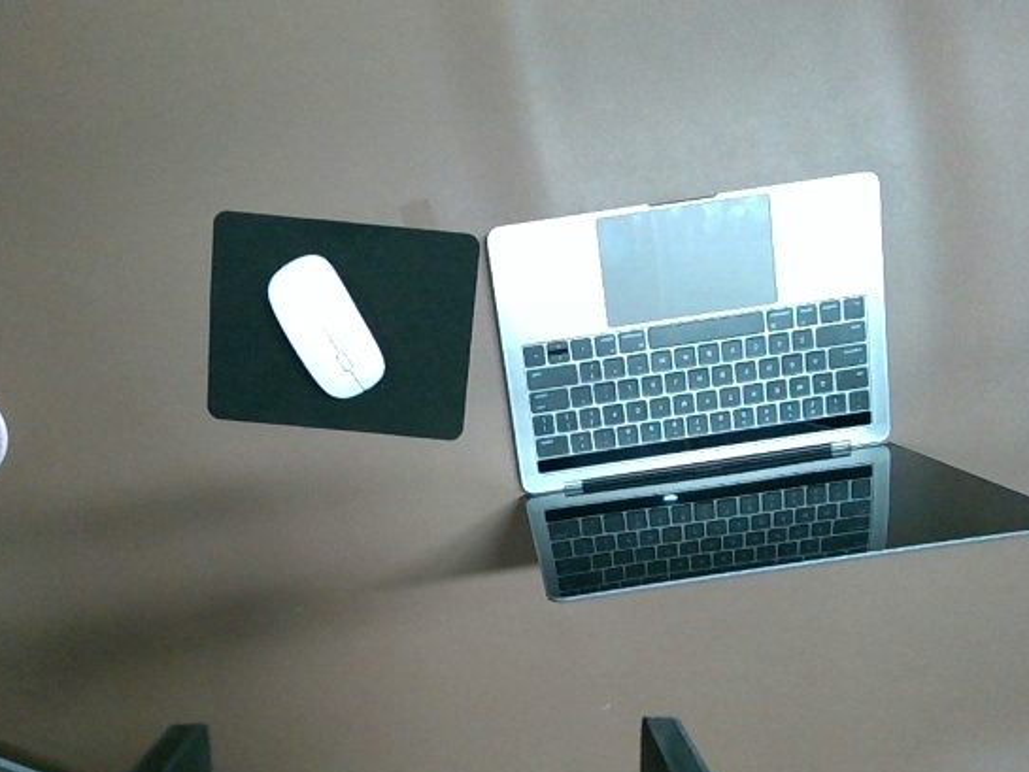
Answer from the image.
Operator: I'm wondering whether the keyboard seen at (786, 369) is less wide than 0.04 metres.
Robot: no
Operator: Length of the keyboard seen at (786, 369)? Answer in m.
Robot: 0.272 metres
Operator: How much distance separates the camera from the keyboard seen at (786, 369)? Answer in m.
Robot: 0.578 metres
